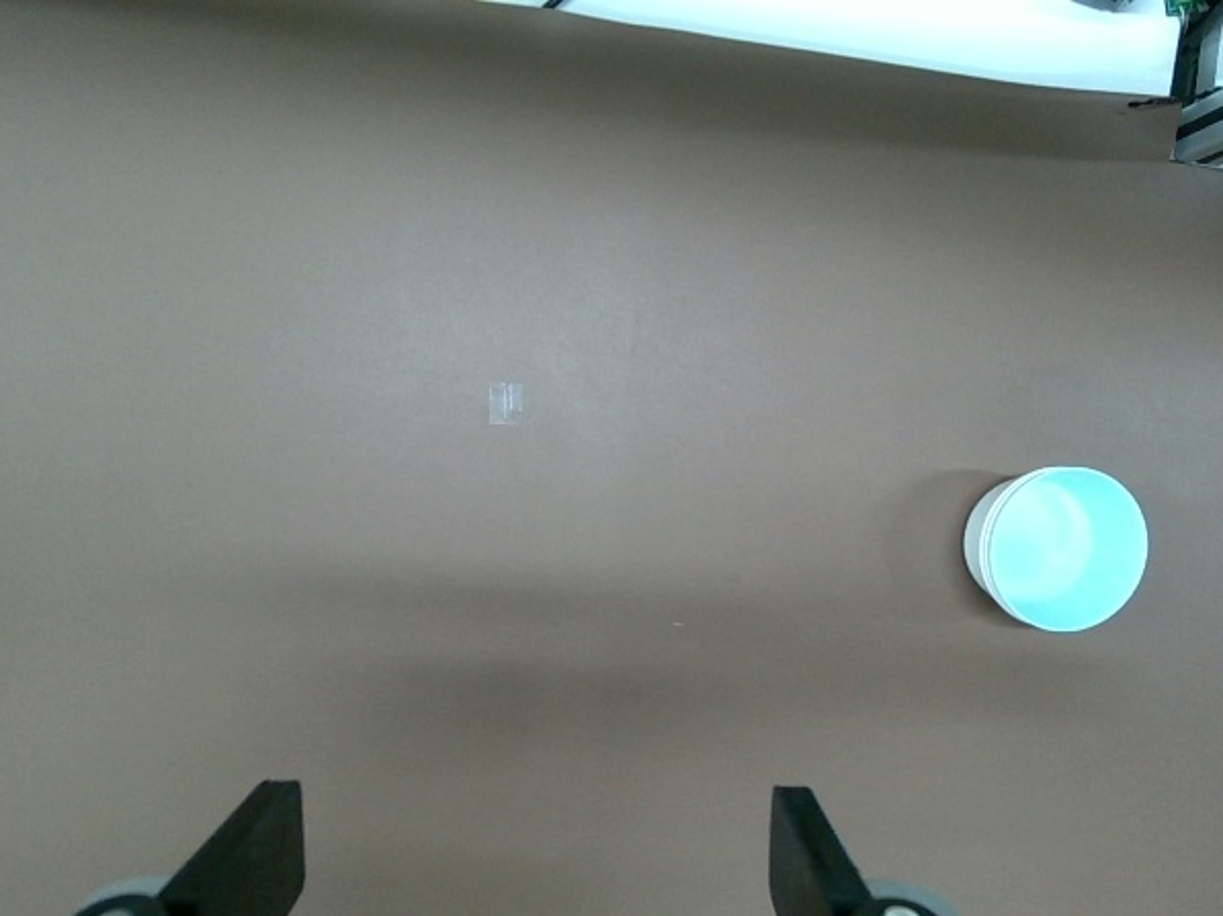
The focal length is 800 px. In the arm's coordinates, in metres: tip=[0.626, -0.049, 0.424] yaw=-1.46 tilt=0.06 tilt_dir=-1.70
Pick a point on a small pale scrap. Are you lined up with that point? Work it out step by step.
Small pale scrap: at (504, 394)
Going straight down, the gripper lands at: (541, 525)
Gap right in the image ~ -0.025 m
Gap up in the image ~ 0.097 m
Image right, in the arm's axes = (cos(yaw), sin(yaw)) = (cos(-1.46), sin(-1.46)) = (0.111, -0.994)
Image up, in the arm's axes = (-sin(yaw), cos(yaw)) = (0.994, 0.111)
Move = gap right * image right + gap up * image up = -0.025 * (0.111, -0.994) + 0.097 * (0.994, 0.111) = (0.094, 0.036) m
Goal = tip + move = (0.626, -0.049) + (0.094, 0.036) = (0.720, -0.013) m
Length of the move = sqrt(0.094**2 + 0.036**2) = 0.101 m
Lined up (within 0.02 m)? 0.101 >= 0.02, so no
